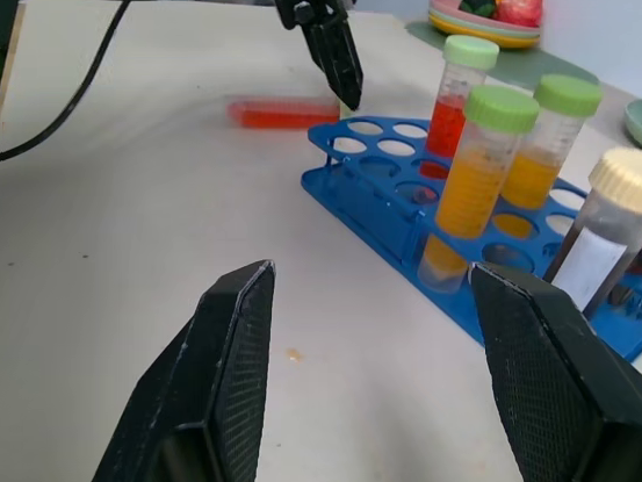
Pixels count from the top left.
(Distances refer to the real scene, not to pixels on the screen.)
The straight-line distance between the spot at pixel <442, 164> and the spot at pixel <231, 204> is 148 mm.
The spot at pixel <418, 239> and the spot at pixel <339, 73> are 171 mm apart.
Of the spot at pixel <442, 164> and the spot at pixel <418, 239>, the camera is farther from the spot at pixel <442, 164>.
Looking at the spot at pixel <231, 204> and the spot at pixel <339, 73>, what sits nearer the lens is the spot at pixel <231, 204>.
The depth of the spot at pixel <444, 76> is 302 mm.
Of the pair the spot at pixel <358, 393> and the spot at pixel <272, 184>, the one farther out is the spot at pixel <272, 184>.
